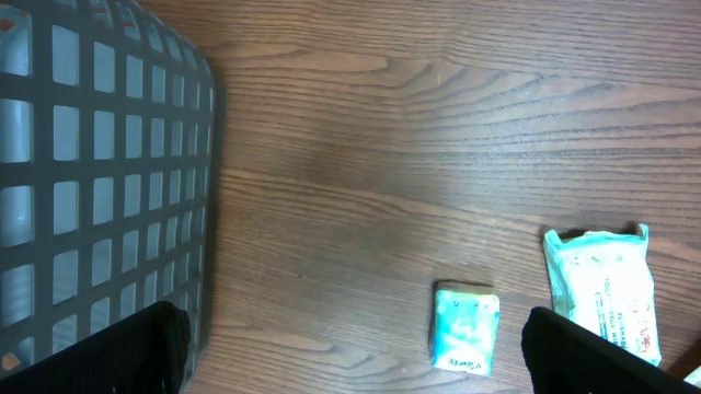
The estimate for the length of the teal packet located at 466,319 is 7.6 cm.
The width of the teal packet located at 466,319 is 5.2 cm.
